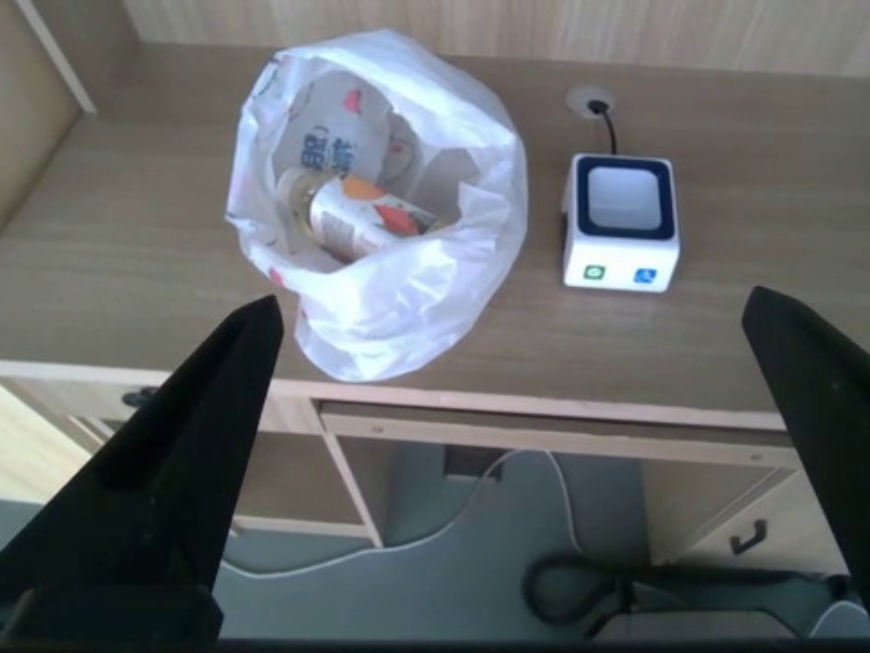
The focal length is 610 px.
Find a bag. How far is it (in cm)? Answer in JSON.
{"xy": [365, 109], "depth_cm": 60.7}
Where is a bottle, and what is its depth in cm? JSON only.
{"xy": [352, 216], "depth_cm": 52.2}
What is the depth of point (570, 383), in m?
0.503
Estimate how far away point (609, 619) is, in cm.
105.4
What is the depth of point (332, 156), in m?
0.601
